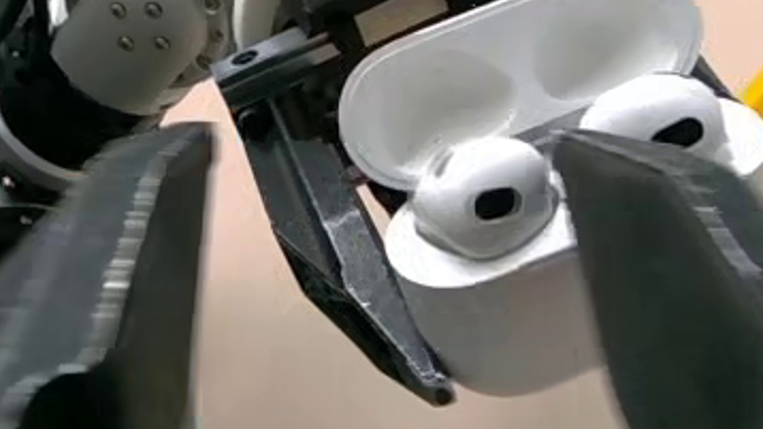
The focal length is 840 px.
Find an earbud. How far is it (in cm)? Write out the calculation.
Position in the image: (489, 195)
Opposite edges: (417, 231), (549, 165)
Size in pixels = sqrt((549 - 417)^2 + (231 - 165)^2) = 148 px
True size: about 2.0 cm
Distance = focal length * true size / size in pixels = 840 * 2.0 / 148 = 11.4 cm
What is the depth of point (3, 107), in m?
0.313
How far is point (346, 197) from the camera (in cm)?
14.6
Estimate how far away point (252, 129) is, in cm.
17.1
